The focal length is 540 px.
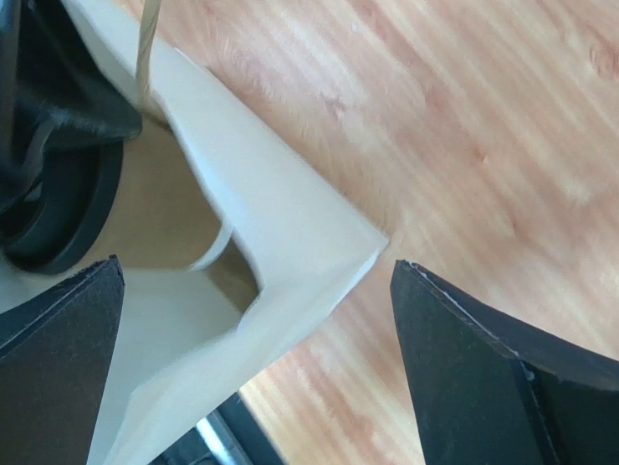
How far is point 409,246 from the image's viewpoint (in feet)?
1.340

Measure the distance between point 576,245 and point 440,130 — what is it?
0.120 meters

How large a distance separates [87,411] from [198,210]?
0.510 feet

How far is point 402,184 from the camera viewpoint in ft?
1.336

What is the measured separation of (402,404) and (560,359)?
1.150 ft

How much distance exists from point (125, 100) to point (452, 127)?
0.261 metres

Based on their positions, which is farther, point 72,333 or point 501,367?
point 72,333

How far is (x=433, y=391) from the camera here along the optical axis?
0.384 ft

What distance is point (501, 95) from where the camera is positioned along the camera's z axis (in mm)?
388

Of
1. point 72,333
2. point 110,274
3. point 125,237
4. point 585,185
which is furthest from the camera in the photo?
point 585,185

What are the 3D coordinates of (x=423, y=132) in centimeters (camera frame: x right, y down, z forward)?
(8.2, -7.3, 40.2)

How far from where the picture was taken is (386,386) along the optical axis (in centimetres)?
41.9

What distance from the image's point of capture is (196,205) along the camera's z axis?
0.858 ft

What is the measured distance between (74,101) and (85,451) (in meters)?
0.110

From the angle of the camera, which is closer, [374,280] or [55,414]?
[55,414]

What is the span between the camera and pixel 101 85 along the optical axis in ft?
0.629

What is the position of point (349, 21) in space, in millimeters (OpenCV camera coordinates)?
(30, -161, 409)

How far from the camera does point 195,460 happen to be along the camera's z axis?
18.03 inches

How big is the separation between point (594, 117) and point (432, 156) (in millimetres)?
106

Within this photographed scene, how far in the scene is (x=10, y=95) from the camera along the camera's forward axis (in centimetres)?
11.3

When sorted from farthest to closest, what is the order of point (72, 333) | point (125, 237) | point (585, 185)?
point (585, 185) > point (125, 237) > point (72, 333)

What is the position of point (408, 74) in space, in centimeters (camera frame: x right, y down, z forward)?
(7.2, -11.6, 40.2)

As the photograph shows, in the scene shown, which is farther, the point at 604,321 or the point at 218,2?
the point at 218,2
